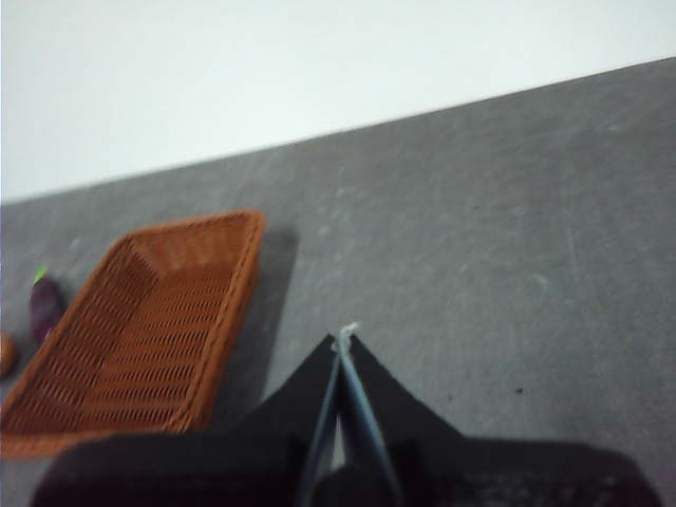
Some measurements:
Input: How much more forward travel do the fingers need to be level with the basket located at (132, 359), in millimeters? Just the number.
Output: 298
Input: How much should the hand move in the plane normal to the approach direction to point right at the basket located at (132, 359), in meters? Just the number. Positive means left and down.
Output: [+0.216, +0.205]
